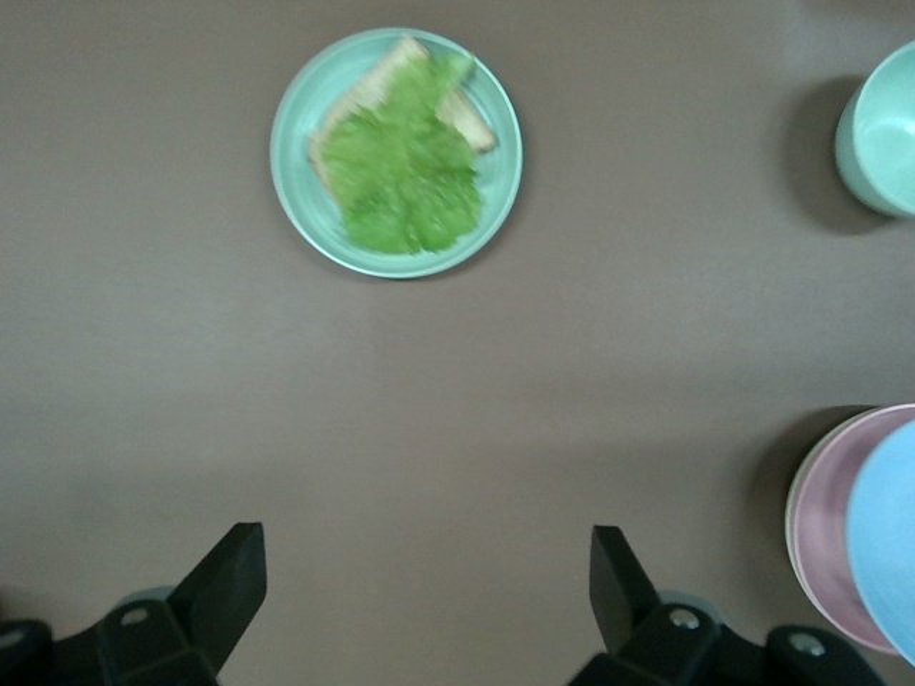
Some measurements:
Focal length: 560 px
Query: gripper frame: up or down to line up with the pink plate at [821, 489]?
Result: Go down.
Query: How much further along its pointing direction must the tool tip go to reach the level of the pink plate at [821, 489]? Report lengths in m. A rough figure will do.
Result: 0.25 metres ahead.
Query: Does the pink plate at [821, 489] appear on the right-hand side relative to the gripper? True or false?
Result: true
